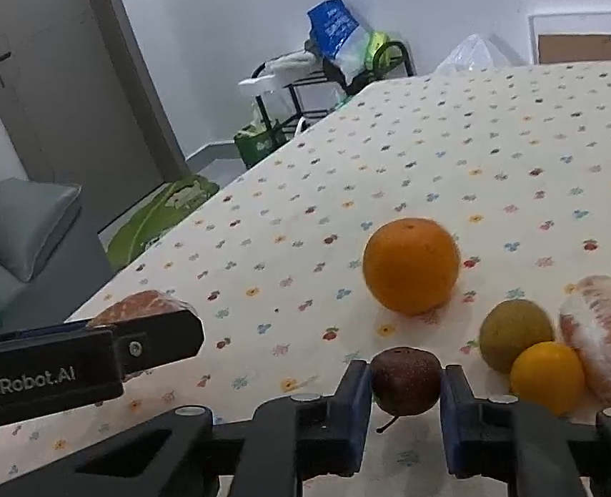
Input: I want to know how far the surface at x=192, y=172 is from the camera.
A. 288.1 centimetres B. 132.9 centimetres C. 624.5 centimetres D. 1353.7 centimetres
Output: A
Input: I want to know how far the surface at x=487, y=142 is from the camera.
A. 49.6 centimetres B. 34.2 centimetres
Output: B
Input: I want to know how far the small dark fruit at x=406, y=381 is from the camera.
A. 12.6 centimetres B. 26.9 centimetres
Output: A
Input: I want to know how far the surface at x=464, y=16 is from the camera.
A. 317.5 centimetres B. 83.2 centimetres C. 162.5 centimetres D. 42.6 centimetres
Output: C
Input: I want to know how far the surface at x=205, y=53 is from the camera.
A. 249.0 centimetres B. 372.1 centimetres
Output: A
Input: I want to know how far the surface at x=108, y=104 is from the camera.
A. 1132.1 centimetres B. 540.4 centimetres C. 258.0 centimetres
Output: C
